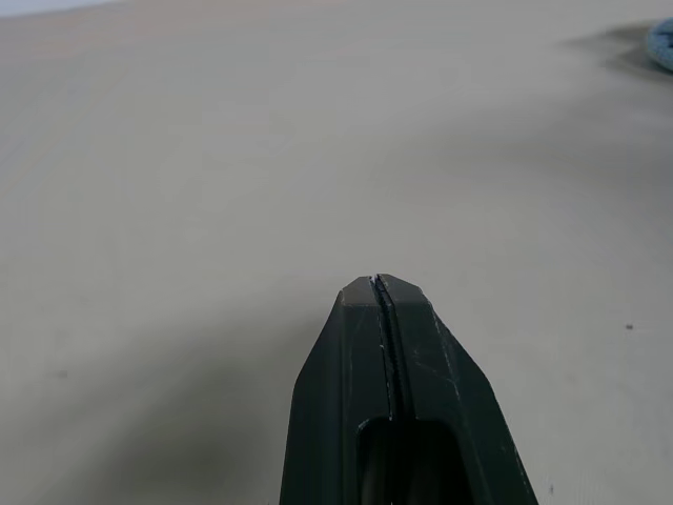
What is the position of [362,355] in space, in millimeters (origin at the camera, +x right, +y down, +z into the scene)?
(4, 16, 66)

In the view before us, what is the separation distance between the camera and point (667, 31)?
310 mm

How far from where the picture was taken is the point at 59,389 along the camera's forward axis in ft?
0.39

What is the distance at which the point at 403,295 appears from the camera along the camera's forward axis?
79 millimetres

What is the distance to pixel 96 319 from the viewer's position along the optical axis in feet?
0.46

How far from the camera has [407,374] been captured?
0.207 ft

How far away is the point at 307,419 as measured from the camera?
0.195 feet

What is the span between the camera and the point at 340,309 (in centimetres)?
7.6

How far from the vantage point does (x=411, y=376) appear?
2.46 inches

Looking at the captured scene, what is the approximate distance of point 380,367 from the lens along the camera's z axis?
6.4 cm
